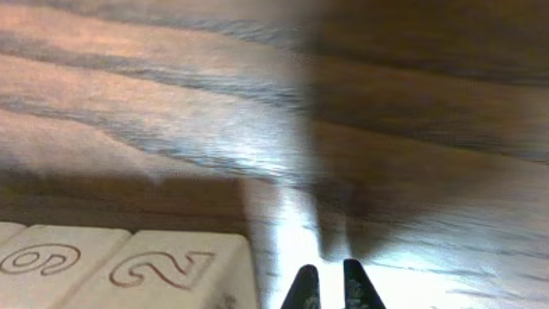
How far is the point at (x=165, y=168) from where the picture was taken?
10.7 cm.
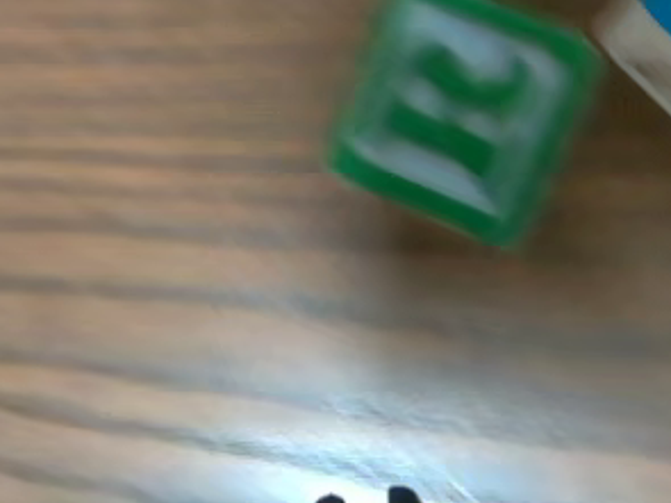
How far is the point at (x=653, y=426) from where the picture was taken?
12.9 cm.
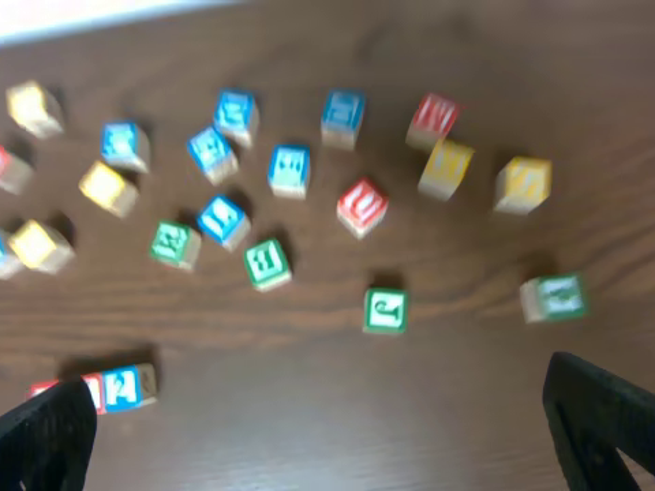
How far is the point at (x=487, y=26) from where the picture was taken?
42.6 cm.
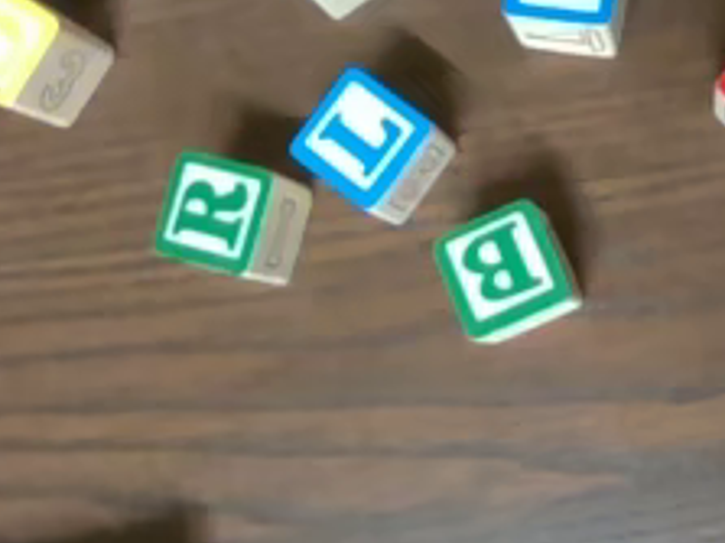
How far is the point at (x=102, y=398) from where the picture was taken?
34.7 cm.
